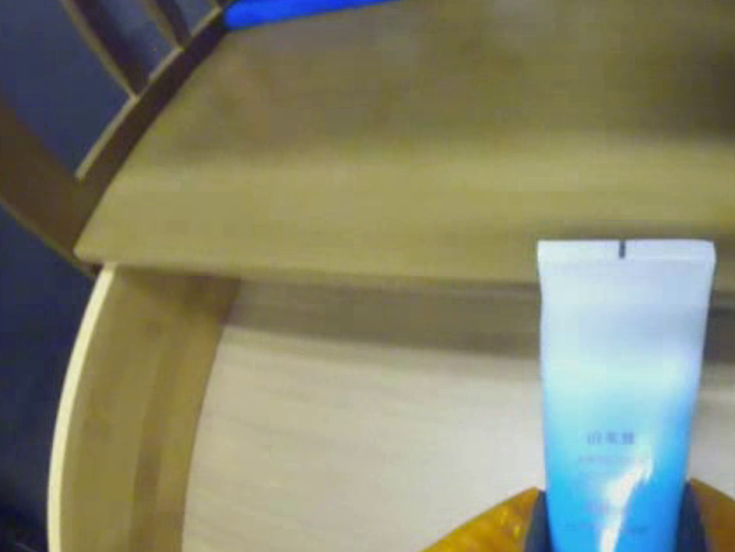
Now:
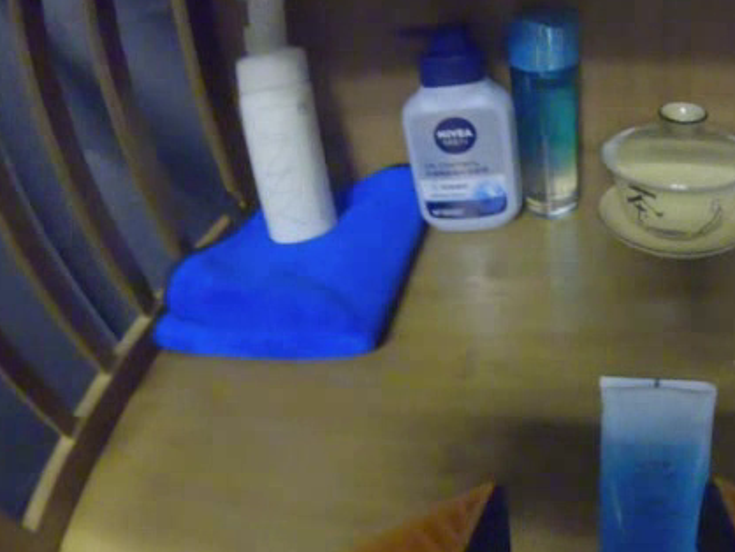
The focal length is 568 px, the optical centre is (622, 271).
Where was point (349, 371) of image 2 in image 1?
[391, 13]
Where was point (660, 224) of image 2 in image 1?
out of view
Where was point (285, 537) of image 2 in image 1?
[319, 115]
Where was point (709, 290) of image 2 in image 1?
out of view
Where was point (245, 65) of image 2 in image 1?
out of view
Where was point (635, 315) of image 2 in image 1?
out of view
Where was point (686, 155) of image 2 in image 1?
out of view
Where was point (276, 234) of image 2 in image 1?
out of view
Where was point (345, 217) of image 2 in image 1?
out of view
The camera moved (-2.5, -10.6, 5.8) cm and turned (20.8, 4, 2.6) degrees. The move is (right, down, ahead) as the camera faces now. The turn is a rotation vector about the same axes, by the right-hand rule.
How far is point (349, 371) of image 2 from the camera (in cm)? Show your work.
In image 1: (391, 13)
Lens distortion: too large to triangulate
Depth by eye ~ 23.3 cm
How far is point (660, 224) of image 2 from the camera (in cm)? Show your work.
In image 1: out of view, so can't triangulate
Depth by eye ~ 28.9 cm
